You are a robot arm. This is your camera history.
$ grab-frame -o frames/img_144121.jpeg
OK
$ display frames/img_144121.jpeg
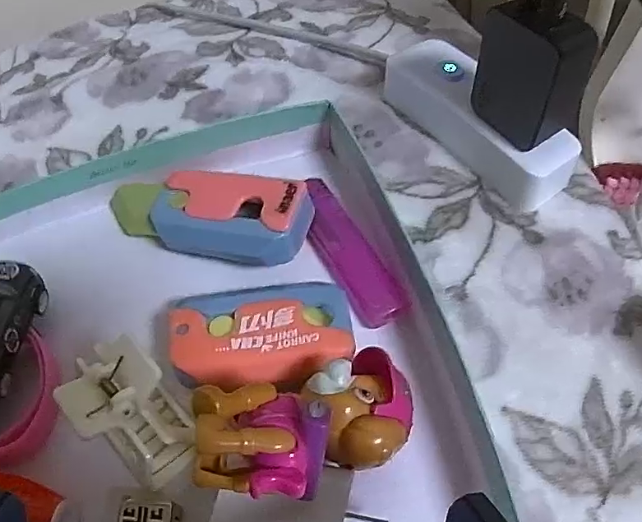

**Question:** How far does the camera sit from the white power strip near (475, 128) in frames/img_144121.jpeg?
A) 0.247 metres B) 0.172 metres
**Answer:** A

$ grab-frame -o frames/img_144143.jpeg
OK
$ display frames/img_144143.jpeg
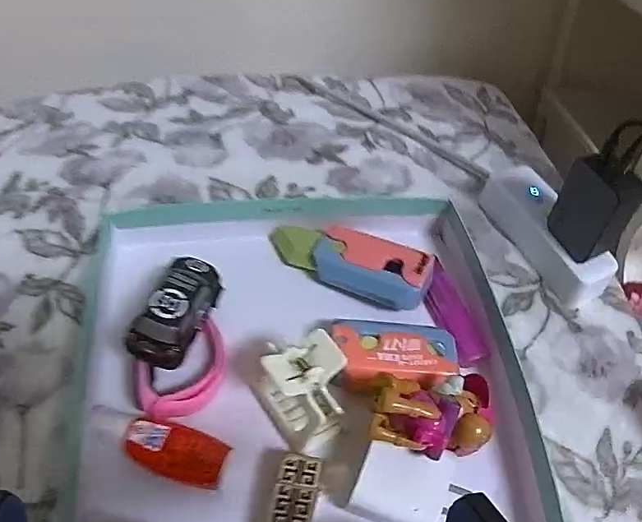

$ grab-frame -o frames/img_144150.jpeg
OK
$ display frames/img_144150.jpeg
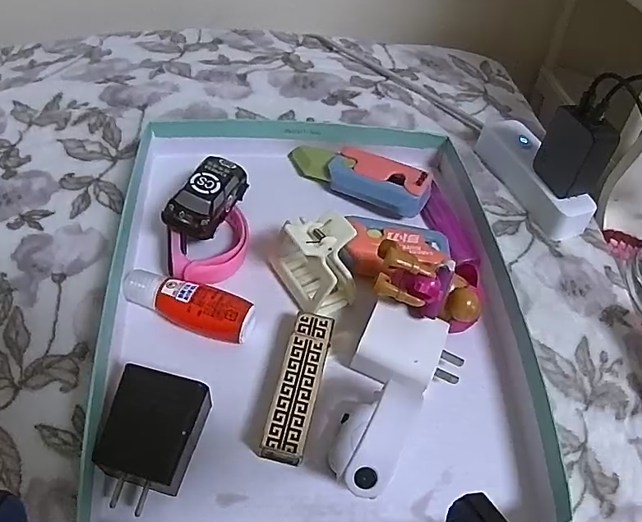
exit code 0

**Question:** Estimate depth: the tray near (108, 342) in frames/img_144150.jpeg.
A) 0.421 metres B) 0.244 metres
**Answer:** B

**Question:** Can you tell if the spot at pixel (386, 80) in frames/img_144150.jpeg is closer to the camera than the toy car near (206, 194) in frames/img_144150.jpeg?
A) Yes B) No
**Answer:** B

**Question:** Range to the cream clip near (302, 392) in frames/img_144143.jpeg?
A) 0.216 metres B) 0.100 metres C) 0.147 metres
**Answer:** A

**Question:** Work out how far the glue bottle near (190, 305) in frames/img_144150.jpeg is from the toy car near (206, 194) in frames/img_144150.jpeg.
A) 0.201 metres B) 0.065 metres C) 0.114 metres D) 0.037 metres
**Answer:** B

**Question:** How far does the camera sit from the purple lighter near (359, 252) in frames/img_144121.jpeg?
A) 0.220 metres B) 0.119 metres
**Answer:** A

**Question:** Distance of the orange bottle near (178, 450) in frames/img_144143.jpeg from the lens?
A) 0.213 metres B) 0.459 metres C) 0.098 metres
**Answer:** A

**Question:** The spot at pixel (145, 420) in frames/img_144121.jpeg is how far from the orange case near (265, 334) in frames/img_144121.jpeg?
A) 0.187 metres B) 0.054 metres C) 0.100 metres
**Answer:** B

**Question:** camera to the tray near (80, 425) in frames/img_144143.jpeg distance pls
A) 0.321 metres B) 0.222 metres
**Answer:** B

